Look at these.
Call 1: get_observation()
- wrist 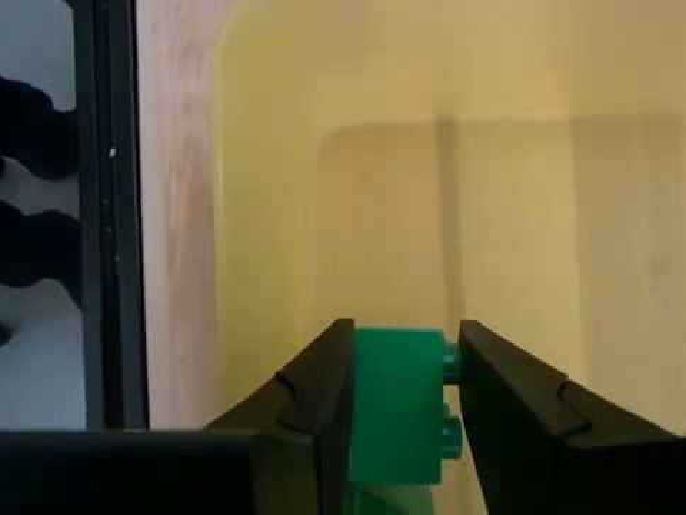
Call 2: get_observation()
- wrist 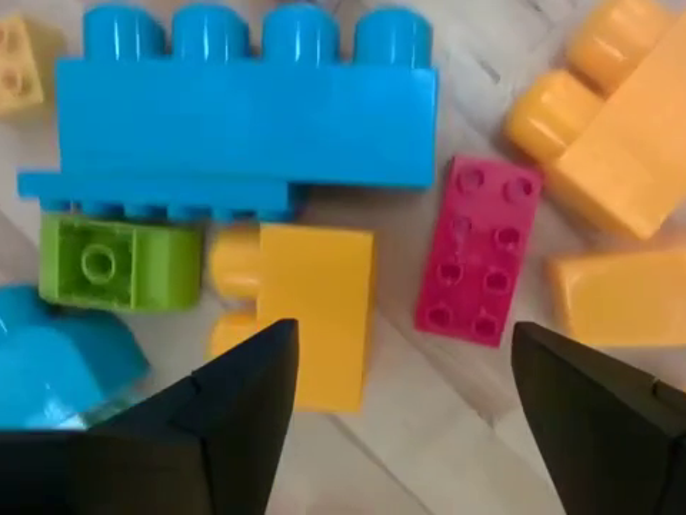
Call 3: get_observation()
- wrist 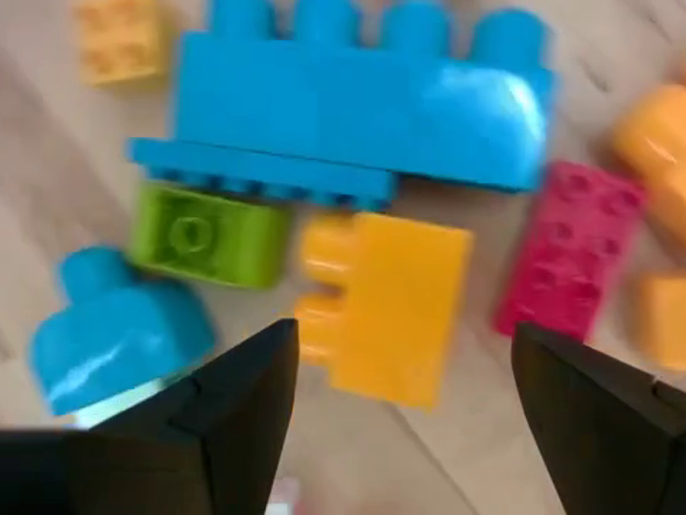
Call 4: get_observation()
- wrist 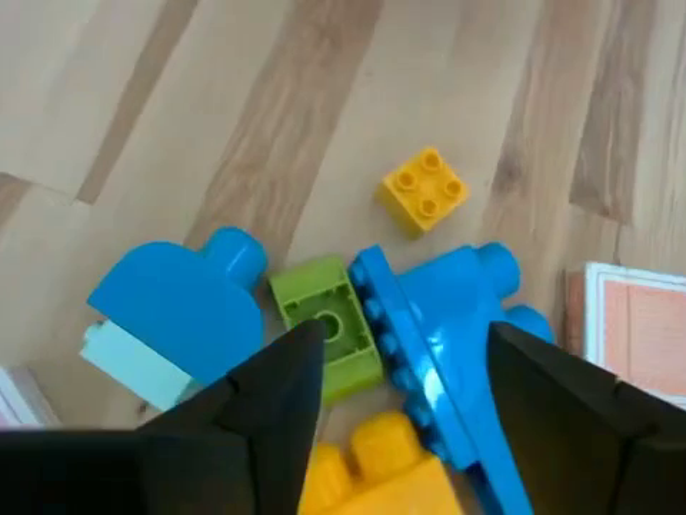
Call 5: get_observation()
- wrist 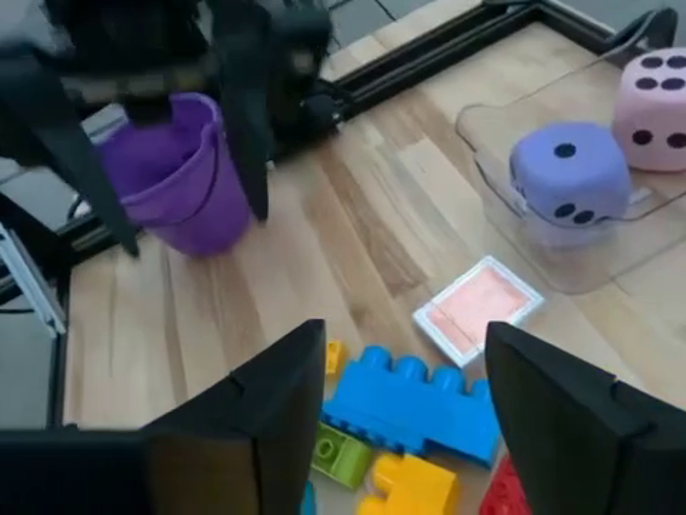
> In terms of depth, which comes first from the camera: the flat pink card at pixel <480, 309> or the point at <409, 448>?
point at <409, 448>
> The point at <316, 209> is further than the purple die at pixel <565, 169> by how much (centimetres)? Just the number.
19.5
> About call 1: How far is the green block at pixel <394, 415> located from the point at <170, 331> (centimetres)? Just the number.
8.9
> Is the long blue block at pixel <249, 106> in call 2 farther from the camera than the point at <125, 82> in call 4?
no
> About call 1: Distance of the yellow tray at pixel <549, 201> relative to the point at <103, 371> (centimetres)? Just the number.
15.6
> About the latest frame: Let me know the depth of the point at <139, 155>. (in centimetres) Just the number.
55.6
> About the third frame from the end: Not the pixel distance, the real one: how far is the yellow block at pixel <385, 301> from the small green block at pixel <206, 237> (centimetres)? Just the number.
7.4
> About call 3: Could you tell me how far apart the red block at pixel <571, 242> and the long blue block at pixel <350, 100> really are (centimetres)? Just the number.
8.8
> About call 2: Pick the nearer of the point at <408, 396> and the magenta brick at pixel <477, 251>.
magenta brick at pixel <477, 251>
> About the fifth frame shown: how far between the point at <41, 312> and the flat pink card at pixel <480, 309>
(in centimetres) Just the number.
51.6
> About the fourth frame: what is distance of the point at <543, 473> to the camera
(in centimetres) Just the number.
7.8
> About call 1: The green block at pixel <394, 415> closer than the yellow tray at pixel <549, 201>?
yes
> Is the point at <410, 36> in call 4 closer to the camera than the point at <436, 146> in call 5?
yes
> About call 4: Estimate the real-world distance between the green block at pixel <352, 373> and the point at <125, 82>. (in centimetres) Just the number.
17.9
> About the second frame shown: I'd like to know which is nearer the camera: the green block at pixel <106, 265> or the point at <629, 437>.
point at <629, 437>
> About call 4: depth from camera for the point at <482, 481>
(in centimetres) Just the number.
18.9
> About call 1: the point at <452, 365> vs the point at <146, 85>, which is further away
point at <146, 85>
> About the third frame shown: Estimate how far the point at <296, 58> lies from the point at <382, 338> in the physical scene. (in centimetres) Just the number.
9.9
